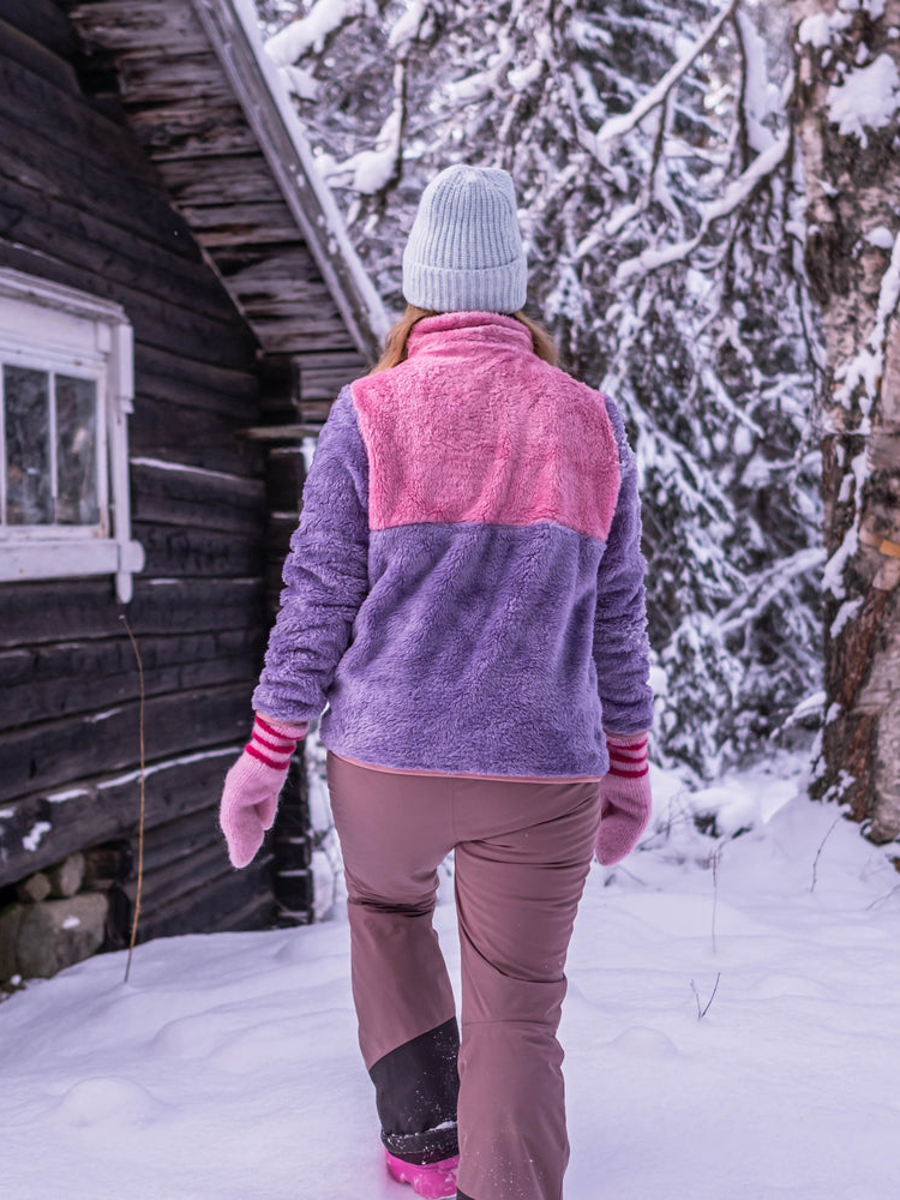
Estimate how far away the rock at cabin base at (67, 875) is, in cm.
472.7
